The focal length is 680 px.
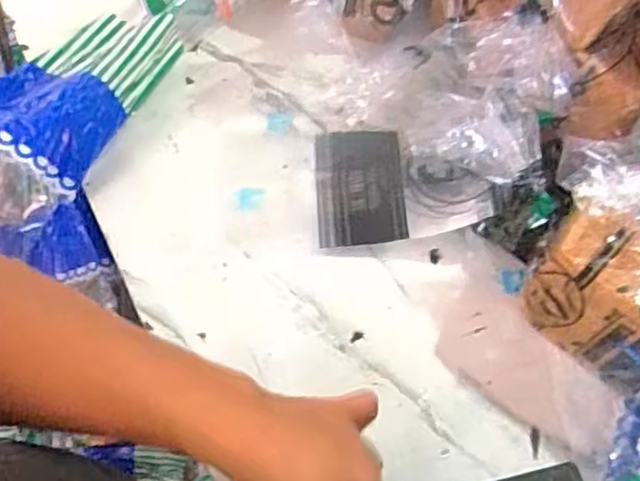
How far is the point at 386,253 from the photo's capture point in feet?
1.934

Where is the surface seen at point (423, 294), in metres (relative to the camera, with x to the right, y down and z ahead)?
(0.088, 0.046, 0.579)

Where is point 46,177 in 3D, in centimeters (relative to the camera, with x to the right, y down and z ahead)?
(-24.0, -5.5, 59.6)

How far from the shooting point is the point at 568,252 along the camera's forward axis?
484 mm

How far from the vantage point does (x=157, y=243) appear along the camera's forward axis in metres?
0.589

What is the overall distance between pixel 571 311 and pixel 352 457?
20.6cm

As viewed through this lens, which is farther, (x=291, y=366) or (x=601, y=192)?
(x=291, y=366)

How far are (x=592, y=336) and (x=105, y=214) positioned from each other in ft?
1.359

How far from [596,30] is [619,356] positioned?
0.254m

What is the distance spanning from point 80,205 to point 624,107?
474mm

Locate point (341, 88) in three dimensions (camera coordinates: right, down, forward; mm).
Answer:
(21, -144, 648)

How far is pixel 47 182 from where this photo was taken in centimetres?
59.8

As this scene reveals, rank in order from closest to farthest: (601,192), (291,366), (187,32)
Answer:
(601,192), (291,366), (187,32)

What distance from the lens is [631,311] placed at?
1.540ft

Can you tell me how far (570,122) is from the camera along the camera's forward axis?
592mm

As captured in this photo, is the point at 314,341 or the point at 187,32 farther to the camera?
the point at 187,32

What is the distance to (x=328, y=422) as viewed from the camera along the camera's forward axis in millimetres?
425

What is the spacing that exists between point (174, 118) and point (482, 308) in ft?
1.087

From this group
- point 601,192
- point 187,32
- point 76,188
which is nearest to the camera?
point 601,192

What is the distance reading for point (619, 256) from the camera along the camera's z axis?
1.561ft

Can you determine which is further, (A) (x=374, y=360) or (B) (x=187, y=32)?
(B) (x=187, y=32)

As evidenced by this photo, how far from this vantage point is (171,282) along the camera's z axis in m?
0.573

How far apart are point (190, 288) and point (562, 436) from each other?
1.044 feet
